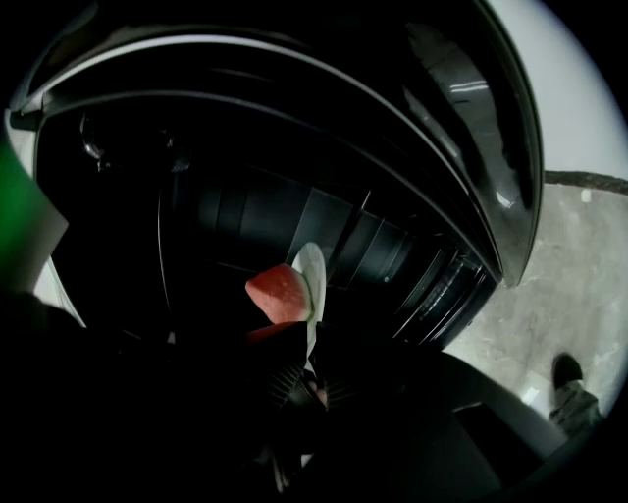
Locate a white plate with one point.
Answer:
(314, 273)

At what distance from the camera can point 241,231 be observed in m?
0.369

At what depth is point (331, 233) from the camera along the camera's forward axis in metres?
0.422

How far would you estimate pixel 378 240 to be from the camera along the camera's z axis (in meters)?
0.476

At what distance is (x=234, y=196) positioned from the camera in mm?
326

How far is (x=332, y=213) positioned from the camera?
39.8 cm

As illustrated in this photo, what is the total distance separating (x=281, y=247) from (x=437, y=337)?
648 millimetres

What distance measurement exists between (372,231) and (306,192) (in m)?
0.239

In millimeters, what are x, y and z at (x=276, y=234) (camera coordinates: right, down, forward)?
(-101, -42, 394)

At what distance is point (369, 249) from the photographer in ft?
1.572

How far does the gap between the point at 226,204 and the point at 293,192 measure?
0.173 meters

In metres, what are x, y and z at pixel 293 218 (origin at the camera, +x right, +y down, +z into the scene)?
(-0.052, -0.083, 0.387)

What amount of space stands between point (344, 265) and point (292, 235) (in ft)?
0.648

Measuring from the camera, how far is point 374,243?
0.476 meters

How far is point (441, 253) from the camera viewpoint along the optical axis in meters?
0.394
